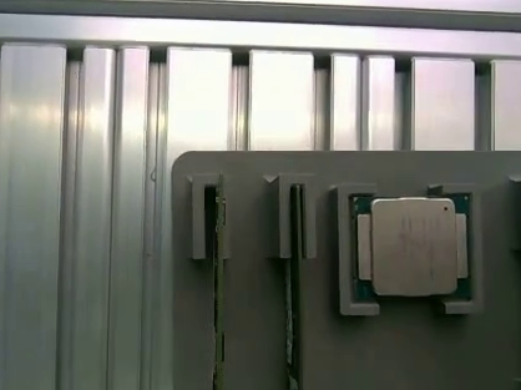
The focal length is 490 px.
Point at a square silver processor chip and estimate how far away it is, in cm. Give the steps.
Location: (413, 229)
Edge pixels: (416, 198), (416, 295)
Size in the image = 295 − 198 = 97 px
True size ≈ 4.3 cm
Distance from the camera = focal length × true size / size in the image = 490 × 4.3 / 97 = 21.7 cm
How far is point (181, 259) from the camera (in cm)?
22.7
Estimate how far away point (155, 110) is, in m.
0.237
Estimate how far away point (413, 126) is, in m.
0.237
